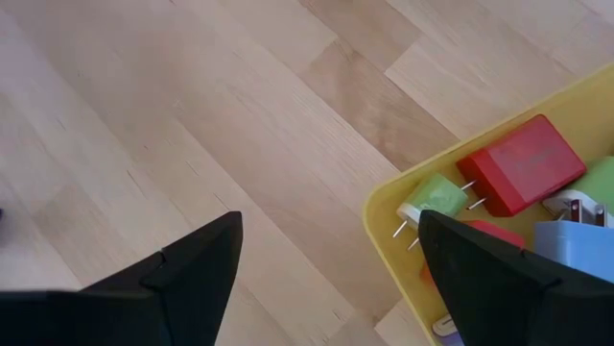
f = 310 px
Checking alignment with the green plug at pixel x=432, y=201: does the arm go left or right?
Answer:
Right
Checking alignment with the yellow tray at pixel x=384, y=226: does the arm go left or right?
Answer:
Right
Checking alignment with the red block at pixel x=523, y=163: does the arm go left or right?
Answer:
Right
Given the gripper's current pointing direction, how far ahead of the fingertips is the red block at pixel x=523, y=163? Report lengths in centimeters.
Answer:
8.7 centimeters
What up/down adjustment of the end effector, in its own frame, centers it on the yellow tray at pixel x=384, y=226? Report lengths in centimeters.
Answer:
5.8 centimeters down
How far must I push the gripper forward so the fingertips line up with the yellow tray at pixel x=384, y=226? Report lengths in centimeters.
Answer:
10.0 centimeters
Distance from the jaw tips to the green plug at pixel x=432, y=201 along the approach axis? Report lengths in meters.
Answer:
0.080 meters
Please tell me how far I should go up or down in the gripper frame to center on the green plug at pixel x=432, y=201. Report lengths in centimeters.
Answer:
2.8 centimeters down
